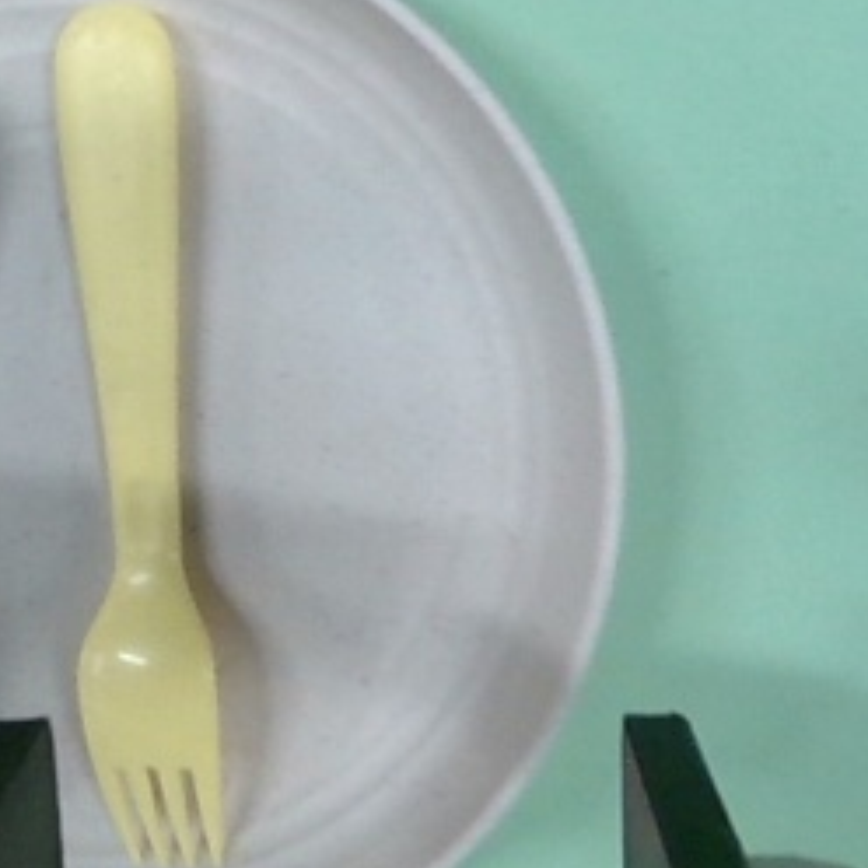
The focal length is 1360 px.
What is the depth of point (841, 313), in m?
0.248
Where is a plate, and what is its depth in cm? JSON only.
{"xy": [400, 362], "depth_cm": 24.9}
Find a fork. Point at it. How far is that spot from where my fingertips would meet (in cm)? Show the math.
Where the fingertips would meet: pixel (339, 771), depth: about 16.4 cm
Fork: pixel (145, 659), depth: about 24.5 cm
Forward = object depth - fingertip depth = 24.5 - 16.4 = 8.1 cm
Right of the fingertips: about -4.1 cm
Down from the fingertips: about 0.9 cm
Total distance = sqrt(forward^2 + right^2 + down^2) = sqrt(8.1^2 + (-4.1)^2 + 0.9^2) = 9.1 cm
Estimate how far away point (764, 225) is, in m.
0.248
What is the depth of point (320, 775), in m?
0.251
